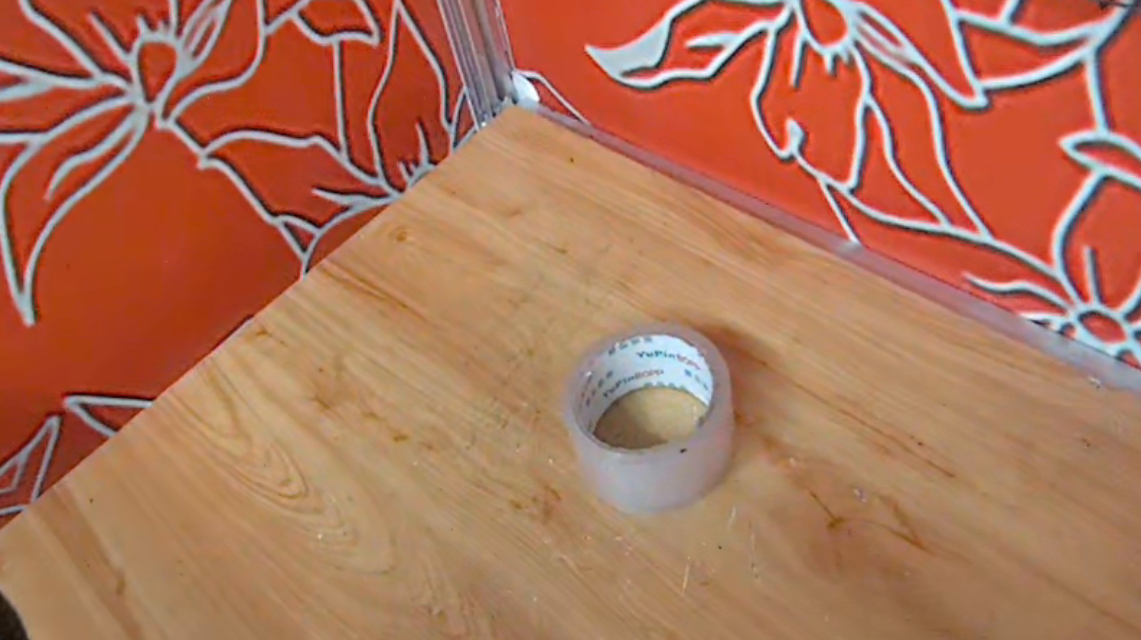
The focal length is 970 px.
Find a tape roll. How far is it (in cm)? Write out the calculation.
Location: (648, 461)
Edges: (630, 332), (674, 507)
Span in pixels = √((674 − 630)² + (507 − 332)²) = 180 px
Physical span ≈ 10.2 cm
Depth = focal length × physical span ÷ span in pixels = 970 × 10.2 ÷ 180 = 55.0 cm
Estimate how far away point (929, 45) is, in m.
0.52
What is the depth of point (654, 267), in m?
0.65
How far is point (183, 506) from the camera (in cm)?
62.6
